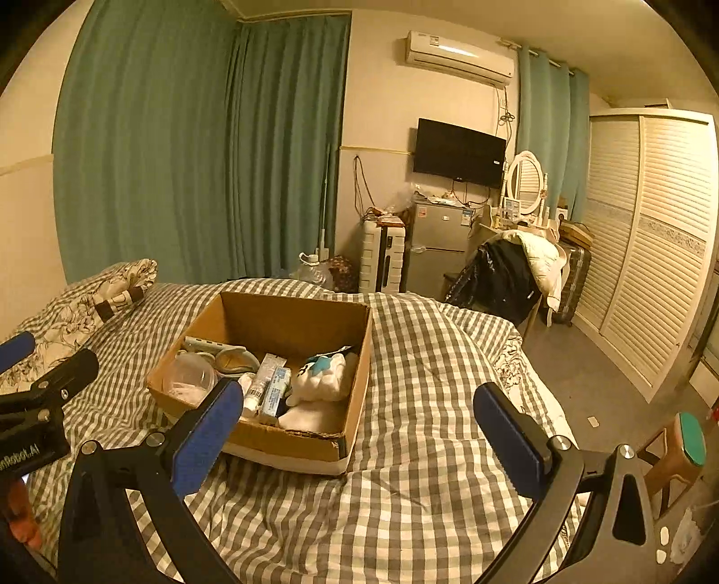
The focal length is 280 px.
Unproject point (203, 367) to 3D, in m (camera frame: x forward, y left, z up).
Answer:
(0.250, 0.163, -0.070)

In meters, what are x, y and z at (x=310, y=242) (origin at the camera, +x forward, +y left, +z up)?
(2.194, 0.397, 0.468)

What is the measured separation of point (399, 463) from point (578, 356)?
6.757 feet

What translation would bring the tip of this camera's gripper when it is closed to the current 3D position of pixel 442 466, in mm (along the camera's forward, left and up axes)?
(90, -78, -119)

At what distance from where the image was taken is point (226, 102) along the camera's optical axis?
1573 millimetres

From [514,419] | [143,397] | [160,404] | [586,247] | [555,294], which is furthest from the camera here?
[586,247]

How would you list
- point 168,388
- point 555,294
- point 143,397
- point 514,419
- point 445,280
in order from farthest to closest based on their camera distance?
point 445,280
point 555,294
point 143,397
point 168,388
point 514,419

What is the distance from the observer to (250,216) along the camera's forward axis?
2063 millimetres

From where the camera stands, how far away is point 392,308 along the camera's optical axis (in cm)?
42.5

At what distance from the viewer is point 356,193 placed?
6.549 feet

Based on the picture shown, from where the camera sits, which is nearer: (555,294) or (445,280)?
(555,294)

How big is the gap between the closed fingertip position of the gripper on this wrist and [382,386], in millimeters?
236

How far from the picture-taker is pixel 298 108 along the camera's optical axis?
171.6 cm

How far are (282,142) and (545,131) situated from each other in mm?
2166

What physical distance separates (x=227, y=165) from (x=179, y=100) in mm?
808

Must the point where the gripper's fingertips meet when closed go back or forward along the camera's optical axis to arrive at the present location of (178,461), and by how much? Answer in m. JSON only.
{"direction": "back", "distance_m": 0.075}

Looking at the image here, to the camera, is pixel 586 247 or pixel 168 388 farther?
pixel 586 247

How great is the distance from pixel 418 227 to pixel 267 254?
1.25 m

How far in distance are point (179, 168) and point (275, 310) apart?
4.956 feet

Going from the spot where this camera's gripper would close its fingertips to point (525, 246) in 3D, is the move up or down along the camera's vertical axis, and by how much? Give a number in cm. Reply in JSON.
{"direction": "up", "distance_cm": 26.0}

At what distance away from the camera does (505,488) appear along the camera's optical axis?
0.18m

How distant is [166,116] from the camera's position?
0.96 meters

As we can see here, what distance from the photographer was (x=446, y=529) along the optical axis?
0.525ft

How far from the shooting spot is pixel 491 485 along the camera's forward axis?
0.19m

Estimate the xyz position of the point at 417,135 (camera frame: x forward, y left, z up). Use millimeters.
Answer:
(1739, -427, 1208)

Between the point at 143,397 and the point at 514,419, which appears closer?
the point at 514,419

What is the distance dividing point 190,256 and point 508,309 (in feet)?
5.97
